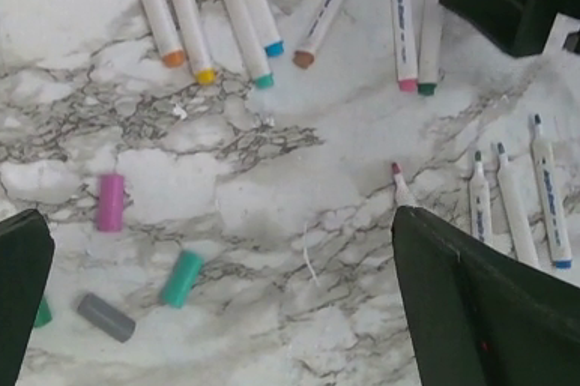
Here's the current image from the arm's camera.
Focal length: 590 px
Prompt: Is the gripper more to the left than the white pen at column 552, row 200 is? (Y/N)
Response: Y

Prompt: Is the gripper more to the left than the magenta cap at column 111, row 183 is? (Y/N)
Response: N

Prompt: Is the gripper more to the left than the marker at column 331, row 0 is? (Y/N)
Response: Y

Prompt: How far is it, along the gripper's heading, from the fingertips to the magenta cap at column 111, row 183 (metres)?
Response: Approximately 0.104 metres

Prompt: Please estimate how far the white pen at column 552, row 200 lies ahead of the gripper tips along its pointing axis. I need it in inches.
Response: Approximately 6.1 inches

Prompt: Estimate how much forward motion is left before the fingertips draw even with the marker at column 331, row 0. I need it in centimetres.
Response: Approximately 22.0 centimetres

